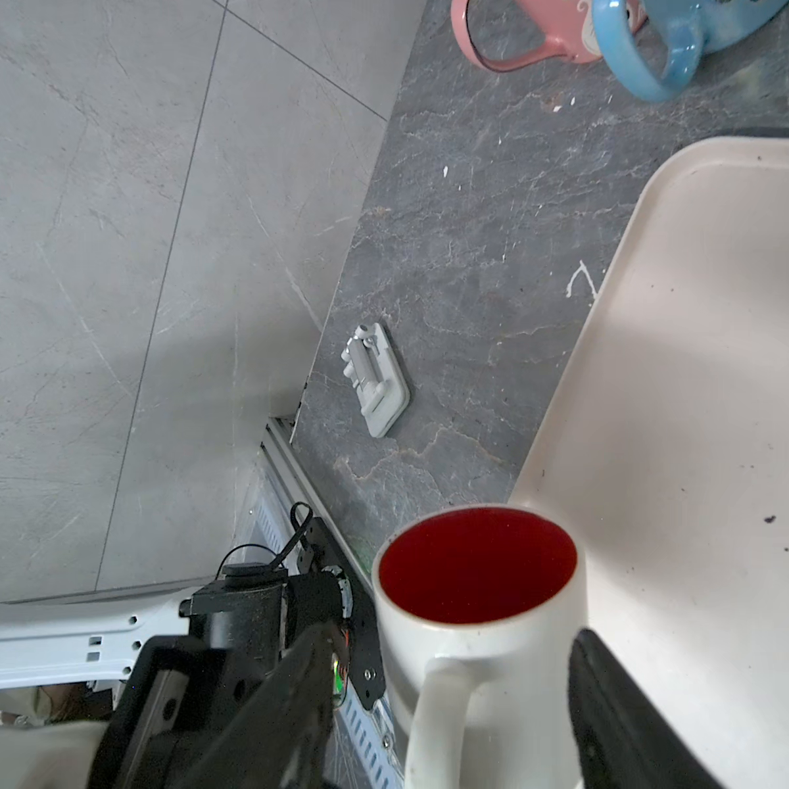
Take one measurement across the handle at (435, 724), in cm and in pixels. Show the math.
Physical span ≈ 1.5 cm
Edges: (413, 721), (464, 730)
Apparent span = sqrt((464 - 413)^2 + (730 - 721)^2) = 52 px
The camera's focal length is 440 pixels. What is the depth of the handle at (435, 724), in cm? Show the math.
Distance from the camera = focal length * physical span / apparent span = 440 * 1.5 / 52 = 12.7 cm
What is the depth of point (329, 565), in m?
0.49
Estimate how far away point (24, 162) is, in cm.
43.2
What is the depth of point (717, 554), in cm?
23.0
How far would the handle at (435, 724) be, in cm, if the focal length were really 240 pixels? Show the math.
Distance from the camera = focal length * physical span / apparent span = 240 * 1.5 / 52 = 6.9 cm
